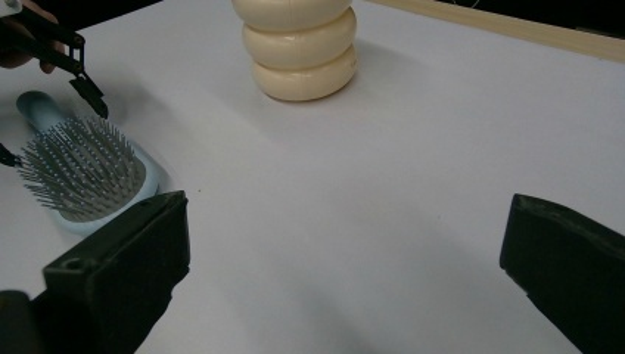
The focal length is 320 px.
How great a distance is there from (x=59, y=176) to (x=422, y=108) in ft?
0.904

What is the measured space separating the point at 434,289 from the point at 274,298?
0.279ft

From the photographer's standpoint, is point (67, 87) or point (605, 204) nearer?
point (605, 204)

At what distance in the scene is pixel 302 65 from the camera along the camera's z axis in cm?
26.5

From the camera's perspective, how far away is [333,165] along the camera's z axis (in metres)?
0.238

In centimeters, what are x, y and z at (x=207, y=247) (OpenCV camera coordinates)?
(-6.7, 4.5, 20.5)

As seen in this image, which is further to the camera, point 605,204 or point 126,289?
point 605,204

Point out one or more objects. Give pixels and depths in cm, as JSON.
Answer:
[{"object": "brush", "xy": [81, 173], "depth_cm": 21.7}]

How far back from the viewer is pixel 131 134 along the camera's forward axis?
0.298m

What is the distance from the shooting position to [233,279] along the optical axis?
18.7cm

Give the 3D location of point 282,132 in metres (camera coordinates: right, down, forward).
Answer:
(-0.025, -0.038, 0.272)

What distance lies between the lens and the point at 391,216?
0.202 m

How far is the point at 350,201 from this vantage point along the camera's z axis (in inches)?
8.44

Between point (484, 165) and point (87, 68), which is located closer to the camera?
point (484, 165)

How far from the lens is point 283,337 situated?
161 millimetres

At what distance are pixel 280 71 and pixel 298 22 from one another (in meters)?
0.046

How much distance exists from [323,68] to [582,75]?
22.4 centimetres

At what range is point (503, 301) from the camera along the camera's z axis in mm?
158
